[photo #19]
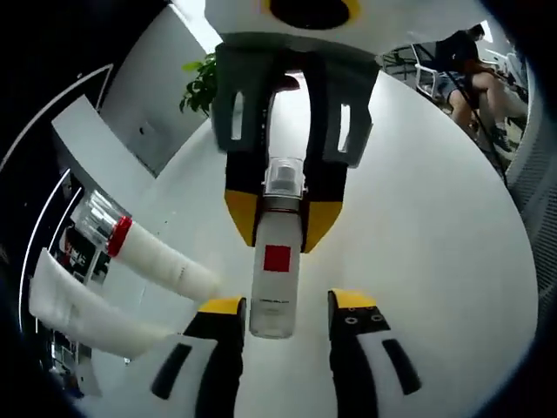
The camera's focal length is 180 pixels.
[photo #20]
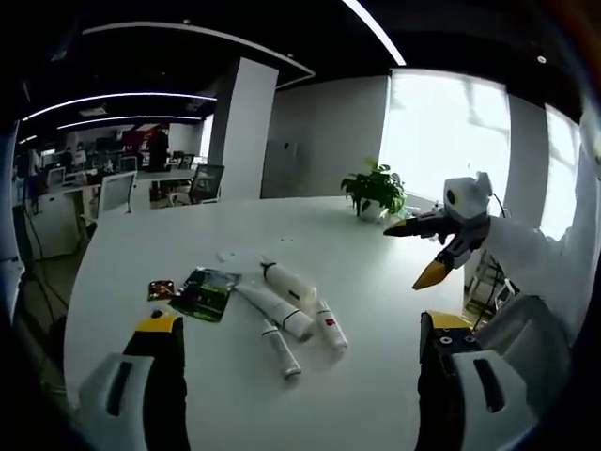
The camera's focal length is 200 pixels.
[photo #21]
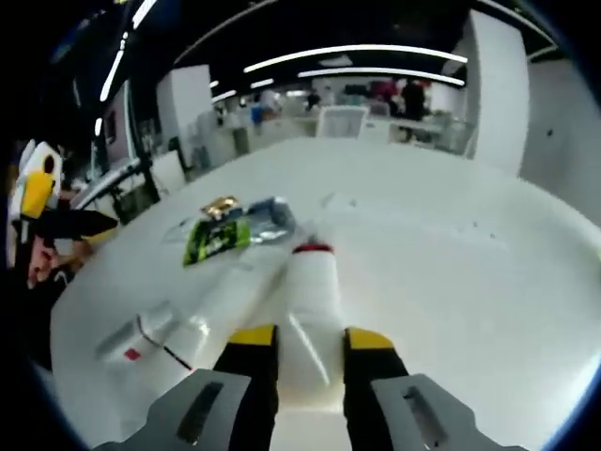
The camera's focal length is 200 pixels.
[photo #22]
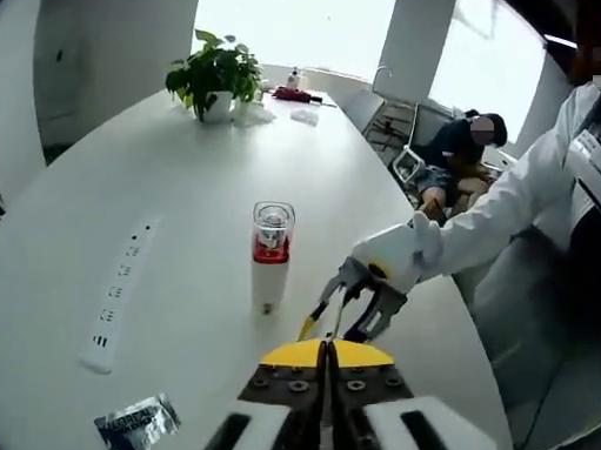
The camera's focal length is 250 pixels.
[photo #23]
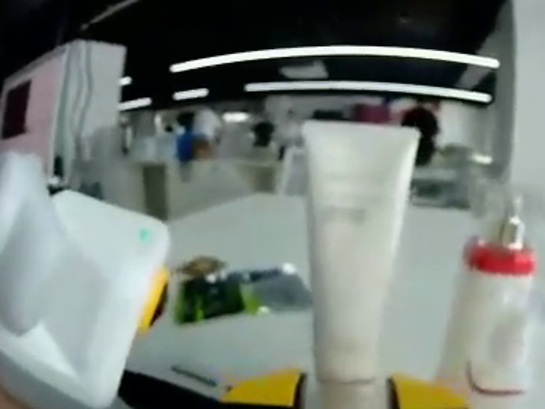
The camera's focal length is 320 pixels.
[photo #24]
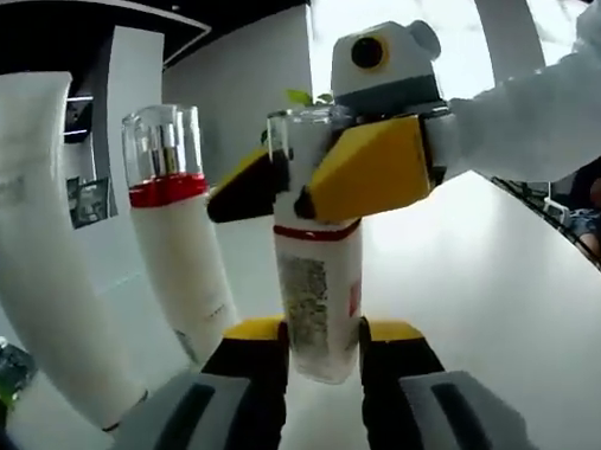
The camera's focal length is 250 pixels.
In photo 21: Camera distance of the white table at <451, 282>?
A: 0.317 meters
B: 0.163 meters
B
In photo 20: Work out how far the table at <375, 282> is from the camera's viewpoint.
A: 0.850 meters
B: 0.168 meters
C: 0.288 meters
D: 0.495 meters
D
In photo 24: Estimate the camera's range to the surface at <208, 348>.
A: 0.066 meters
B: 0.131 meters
B
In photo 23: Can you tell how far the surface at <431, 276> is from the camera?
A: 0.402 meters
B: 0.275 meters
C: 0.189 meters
A
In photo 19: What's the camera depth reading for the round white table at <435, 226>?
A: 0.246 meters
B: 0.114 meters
B
